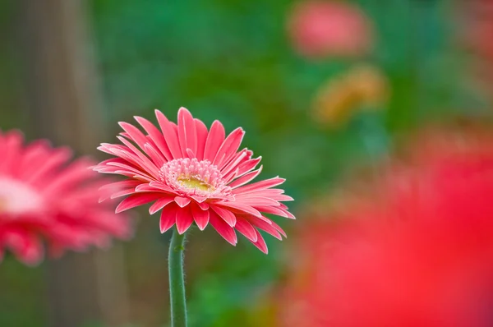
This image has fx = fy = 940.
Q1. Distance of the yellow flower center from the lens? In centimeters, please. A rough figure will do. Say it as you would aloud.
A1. Forty-one centimetres

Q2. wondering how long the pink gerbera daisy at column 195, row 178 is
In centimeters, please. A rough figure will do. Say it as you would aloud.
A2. Nine centimetres

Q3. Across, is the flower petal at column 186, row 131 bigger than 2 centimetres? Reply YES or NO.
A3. NO

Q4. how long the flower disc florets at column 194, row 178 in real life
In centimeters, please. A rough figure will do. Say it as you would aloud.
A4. Three centimetres

